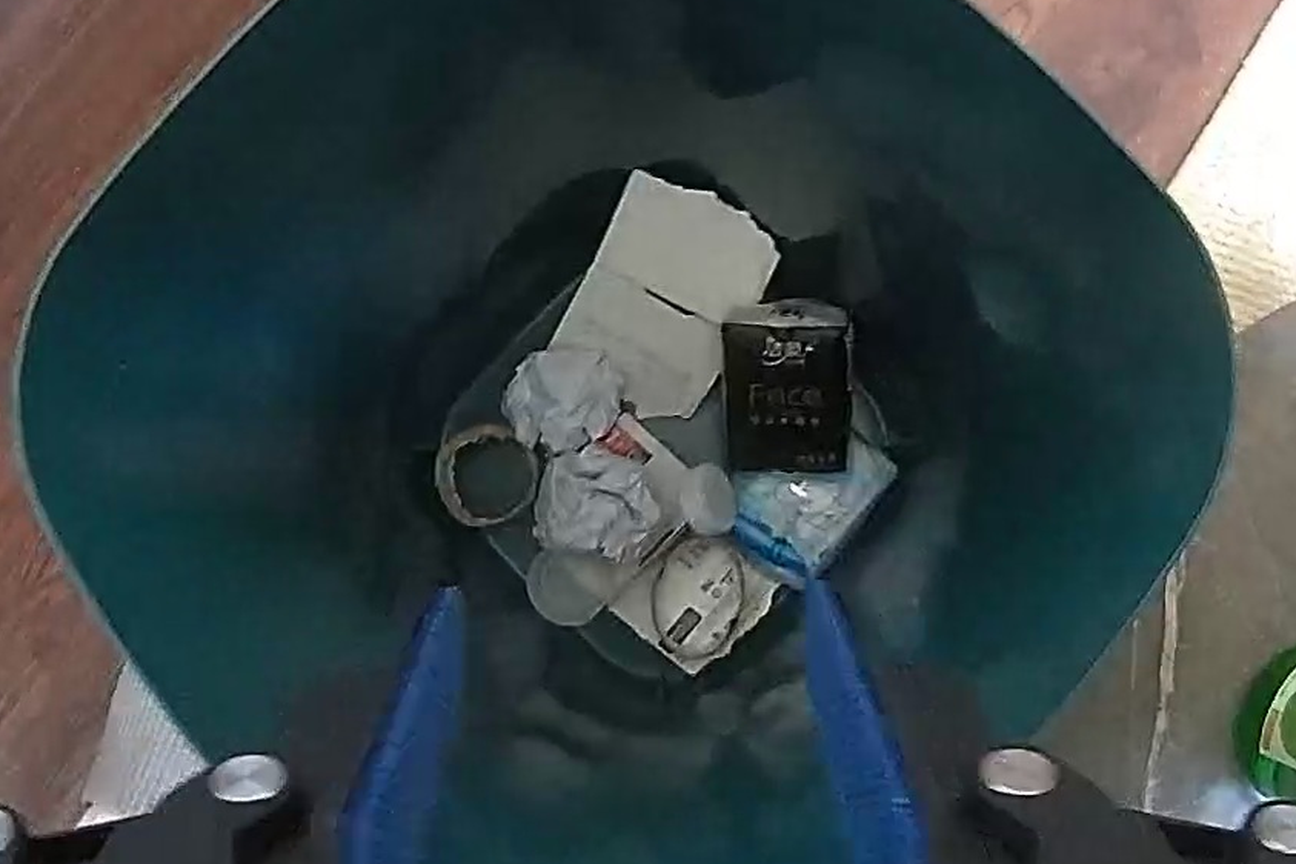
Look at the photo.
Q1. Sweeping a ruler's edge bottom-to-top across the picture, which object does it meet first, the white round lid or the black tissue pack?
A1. the white round lid

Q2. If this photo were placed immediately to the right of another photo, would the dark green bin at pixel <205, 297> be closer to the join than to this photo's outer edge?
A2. yes

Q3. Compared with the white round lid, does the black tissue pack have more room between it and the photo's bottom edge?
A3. yes

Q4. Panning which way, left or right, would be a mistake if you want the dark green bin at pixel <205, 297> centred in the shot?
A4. right

